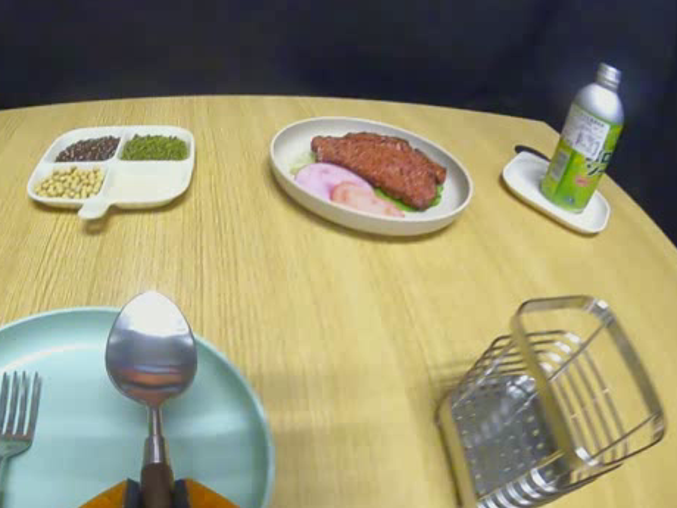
From the camera, how far is the polished steel spoon at 150,358, in cm? Leave out the unit.
Answer: 16.6
Compute the depth of the pale blue round plate at 218,433 in camera coordinates. I need it in cm. Leave out the unit.
Answer: 23.6
Find out if the point at 9,150 is farther than 110 cm from the camera
Reply YES or NO.
Answer: NO
Estimate the distance from the camera to the point at 99,296. I need it in cm. Leave out the unit.
Answer: 30.4
Tell which is farther away: the point at 468,337 or the point at 481,476.
Answer: point at 468,337
Please verify whether the lens is less than 70 cm from the point at 430,352. Reply YES or NO.
Answer: YES
